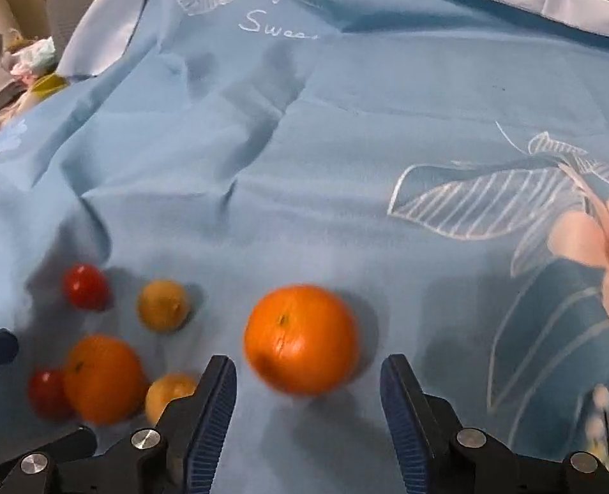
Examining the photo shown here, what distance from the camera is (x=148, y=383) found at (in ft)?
0.48

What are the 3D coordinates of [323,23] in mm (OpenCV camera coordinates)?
(17, -209, 325)

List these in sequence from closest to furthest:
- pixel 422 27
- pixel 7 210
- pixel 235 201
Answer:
pixel 235 201 < pixel 7 210 < pixel 422 27

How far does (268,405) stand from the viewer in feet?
0.44

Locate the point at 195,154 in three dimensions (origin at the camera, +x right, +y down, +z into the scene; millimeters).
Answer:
(-56, -47, 191)

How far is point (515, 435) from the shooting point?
0.364 ft

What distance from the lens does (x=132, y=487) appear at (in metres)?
0.06

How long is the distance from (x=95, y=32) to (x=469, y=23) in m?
0.41

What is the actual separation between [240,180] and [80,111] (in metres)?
0.24

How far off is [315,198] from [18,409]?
175 millimetres

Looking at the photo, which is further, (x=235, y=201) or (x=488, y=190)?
(x=235, y=201)

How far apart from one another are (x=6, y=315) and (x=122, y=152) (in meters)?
0.13

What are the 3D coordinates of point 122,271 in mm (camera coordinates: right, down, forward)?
(-94, 12, 188)

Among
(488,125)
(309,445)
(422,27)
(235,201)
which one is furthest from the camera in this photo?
(422,27)

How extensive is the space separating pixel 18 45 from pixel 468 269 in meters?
0.73

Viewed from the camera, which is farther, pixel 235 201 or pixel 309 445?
pixel 235 201

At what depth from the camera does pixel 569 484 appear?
5.3cm

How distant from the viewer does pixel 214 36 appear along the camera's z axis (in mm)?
330

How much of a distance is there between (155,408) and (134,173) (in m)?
0.13

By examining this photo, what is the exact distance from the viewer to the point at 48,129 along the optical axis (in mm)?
299

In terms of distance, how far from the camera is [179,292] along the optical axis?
162mm

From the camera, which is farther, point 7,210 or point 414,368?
point 7,210

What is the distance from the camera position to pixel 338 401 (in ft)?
0.43
